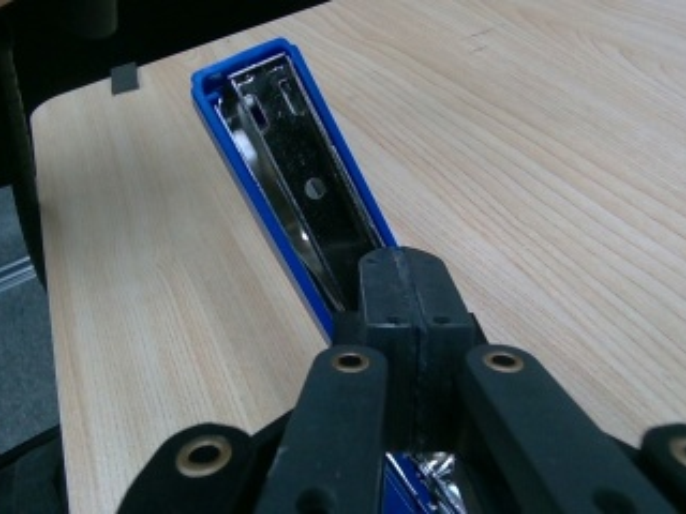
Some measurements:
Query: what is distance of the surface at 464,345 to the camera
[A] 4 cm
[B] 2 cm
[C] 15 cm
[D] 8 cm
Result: [D] 8 cm
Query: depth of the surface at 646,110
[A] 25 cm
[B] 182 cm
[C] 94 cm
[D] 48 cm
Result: [A] 25 cm
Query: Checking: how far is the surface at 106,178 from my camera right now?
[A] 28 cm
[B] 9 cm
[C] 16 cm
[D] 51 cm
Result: [A] 28 cm
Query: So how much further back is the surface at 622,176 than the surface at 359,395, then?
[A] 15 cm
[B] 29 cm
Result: [A] 15 cm
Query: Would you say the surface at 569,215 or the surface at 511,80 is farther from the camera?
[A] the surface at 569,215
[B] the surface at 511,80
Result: [B] the surface at 511,80
